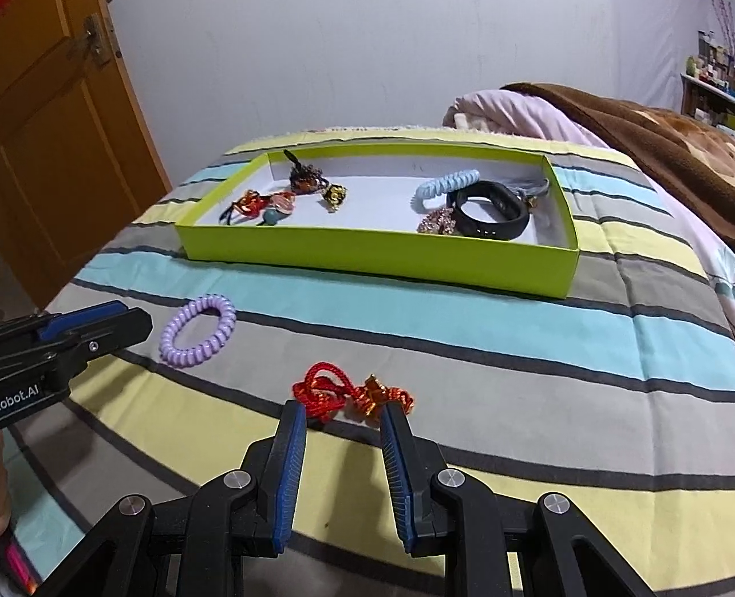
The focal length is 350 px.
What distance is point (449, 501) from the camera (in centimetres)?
7.0

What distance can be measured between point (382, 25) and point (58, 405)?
4.564 feet

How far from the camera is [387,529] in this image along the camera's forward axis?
0.357 feet

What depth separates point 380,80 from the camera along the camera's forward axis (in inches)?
45.35

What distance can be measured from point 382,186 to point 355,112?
1.111m

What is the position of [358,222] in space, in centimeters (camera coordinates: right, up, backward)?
(-0.6, 5.7, -26.1)

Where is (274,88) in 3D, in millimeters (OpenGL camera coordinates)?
(-326, 788, -1110)

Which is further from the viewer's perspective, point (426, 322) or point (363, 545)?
point (426, 322)

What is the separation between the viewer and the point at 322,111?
1.207 m

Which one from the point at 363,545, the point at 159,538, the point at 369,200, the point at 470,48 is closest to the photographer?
the point at 159,538

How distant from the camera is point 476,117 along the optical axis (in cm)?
63.1

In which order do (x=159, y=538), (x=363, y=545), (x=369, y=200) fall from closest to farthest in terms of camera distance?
(x=159, y=538) < (x=363, y=545) < (x=369, y=200)

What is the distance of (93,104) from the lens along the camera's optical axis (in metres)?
0.690

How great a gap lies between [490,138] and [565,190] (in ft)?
0.478

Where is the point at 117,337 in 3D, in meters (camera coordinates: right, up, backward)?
(-0.123, -0.017, -0.141)

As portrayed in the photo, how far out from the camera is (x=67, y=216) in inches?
36.36

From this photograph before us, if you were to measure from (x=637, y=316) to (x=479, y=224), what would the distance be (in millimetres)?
117

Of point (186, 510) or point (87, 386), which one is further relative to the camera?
point (87, 386)

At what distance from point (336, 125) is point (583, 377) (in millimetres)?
1333

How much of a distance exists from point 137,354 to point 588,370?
26.2cm

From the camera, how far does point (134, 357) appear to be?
19.0 cm

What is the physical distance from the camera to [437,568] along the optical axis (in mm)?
95

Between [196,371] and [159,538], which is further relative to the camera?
[196,371]
